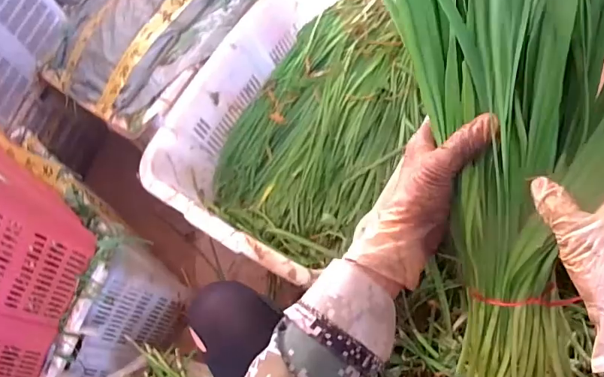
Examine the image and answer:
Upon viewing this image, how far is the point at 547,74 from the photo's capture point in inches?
11.08

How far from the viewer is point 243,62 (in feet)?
2.999

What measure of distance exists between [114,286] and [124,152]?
595 millimetres

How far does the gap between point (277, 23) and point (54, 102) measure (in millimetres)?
881

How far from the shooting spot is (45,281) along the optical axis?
66.4 centimetres

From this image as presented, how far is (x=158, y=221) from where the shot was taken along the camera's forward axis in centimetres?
123.4

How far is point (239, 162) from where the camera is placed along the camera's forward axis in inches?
36.74

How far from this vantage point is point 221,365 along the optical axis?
460 millimetres

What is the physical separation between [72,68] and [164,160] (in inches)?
19.91

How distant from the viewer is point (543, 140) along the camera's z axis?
297mm

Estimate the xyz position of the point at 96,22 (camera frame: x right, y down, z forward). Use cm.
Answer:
(-56.8, -43.6, 109.3)

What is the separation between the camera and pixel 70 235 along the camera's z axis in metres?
0.702

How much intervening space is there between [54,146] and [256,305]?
4.314ft

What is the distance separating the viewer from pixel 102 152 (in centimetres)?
139.9

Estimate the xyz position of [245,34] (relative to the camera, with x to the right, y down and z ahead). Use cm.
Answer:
(-12.5, -30.8, 89.4)

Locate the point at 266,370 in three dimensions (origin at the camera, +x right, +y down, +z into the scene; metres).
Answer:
(-0.031, 0.137, 0.334)
